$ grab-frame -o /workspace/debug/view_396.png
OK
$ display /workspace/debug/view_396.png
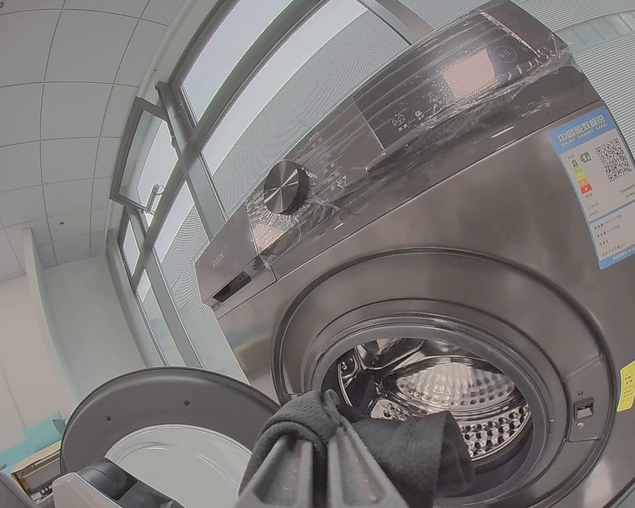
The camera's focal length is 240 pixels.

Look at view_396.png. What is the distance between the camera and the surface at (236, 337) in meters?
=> About 0.387 m
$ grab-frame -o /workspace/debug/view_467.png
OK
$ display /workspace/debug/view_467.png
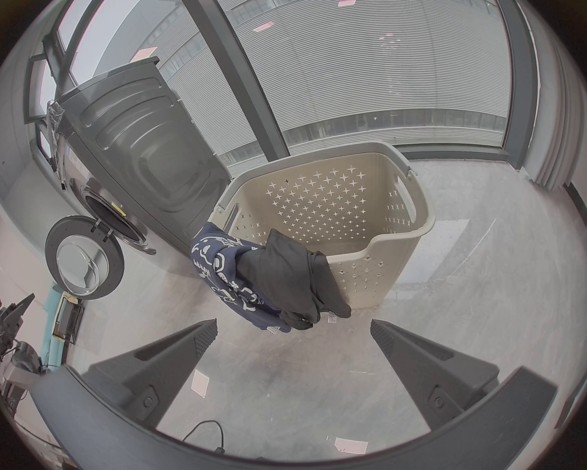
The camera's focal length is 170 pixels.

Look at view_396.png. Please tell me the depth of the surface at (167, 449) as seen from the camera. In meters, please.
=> About 0.222 m
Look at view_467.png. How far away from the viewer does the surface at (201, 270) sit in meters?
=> About 0.261 m
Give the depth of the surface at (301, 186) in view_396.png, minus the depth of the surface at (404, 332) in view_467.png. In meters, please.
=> 0.168 m
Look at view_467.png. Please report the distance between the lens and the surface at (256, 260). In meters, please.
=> About 0.230 m
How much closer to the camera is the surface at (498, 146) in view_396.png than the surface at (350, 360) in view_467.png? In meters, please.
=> 0.210 m
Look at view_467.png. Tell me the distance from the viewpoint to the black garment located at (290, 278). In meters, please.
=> About 0.220 m
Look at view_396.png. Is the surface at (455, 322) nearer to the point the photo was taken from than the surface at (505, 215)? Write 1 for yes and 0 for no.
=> 0
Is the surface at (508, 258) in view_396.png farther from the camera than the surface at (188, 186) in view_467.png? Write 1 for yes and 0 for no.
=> 0
